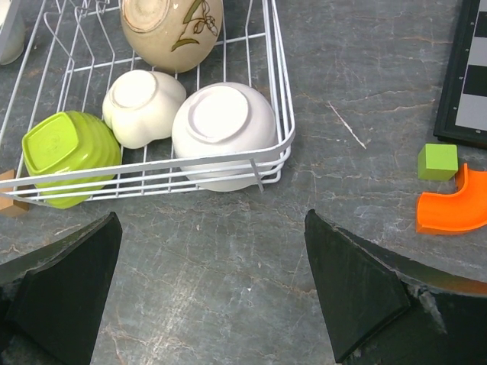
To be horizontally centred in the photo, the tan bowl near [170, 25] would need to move right.
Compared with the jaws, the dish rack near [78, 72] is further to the left in the image.
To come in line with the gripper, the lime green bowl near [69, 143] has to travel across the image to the right.
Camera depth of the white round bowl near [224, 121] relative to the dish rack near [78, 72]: closer.
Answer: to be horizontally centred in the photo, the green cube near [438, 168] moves left.
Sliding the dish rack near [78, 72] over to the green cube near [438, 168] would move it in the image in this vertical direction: down.
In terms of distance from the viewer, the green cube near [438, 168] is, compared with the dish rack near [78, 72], closer.
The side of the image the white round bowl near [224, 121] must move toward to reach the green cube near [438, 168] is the right.
